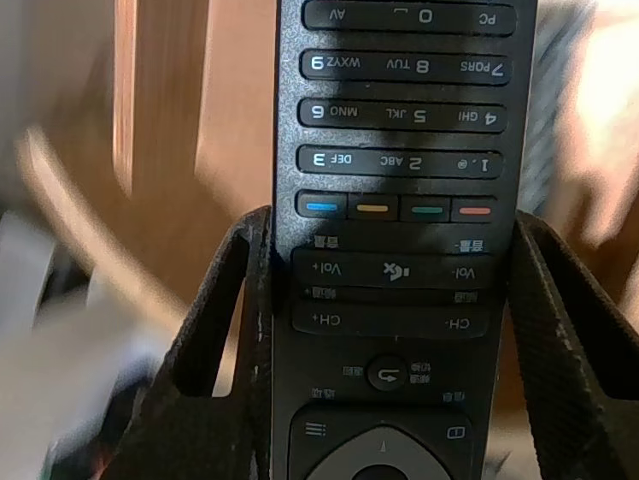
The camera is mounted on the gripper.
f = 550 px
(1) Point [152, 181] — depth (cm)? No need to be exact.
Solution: about 31 cm
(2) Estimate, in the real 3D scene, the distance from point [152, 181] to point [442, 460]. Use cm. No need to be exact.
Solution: about 25 cm
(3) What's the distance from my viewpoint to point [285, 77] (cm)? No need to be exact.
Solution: about 9 cm
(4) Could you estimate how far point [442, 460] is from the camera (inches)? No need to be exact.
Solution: about 4 in
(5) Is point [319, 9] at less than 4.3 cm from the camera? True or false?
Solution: false
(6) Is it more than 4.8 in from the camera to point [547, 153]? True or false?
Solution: true
